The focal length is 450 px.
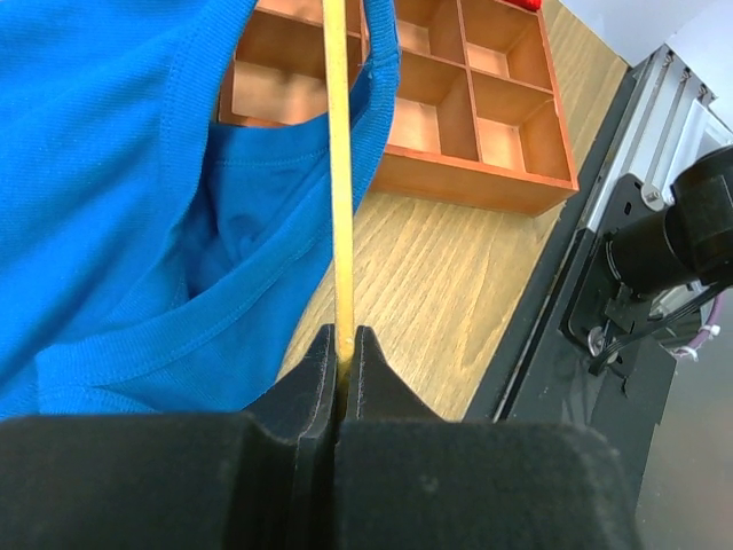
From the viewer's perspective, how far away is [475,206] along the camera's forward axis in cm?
35.7

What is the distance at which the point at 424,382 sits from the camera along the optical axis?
0.297 metres

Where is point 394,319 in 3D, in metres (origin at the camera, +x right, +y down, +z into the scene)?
(0.017, 0.026, 0.303)

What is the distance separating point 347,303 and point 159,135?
0.143 metres

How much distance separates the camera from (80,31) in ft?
0.689

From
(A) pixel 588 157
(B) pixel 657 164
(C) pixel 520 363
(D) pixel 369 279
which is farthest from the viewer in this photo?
(B) pixel 657 164

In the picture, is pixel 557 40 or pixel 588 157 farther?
pixel 557 40

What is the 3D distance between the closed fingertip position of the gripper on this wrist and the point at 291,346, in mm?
131

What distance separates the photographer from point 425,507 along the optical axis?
3.0cm

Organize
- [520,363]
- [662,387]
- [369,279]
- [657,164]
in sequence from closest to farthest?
[369,279], [520,363], [662,387], [657,164]

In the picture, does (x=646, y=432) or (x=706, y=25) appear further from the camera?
(x=706, y=25)

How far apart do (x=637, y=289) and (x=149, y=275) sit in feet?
1.200

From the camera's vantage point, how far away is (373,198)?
0.325m

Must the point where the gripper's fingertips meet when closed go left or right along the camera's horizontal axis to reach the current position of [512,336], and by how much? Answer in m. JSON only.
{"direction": "right", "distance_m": 0.114}

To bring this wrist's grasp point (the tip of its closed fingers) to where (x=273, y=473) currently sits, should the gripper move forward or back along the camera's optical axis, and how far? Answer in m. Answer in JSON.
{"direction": "back", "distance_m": 0.103}

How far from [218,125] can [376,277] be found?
0.136 meters

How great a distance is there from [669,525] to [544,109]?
338 mm

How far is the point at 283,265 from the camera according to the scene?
0.795 ft

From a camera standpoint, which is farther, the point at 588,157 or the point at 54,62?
the point at 588,157

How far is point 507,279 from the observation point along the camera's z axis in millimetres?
350

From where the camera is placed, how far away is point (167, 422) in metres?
0.034

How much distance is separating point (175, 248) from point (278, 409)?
6.60 inches

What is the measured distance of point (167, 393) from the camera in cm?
21.0

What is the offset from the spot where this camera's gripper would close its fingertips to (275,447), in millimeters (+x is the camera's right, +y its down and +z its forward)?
(-3, -3, -107)

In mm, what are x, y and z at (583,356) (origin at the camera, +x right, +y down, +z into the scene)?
(170, 61, 354)

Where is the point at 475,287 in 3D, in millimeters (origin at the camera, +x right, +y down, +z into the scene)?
(80, 5, 336)

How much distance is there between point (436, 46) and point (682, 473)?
0.404m
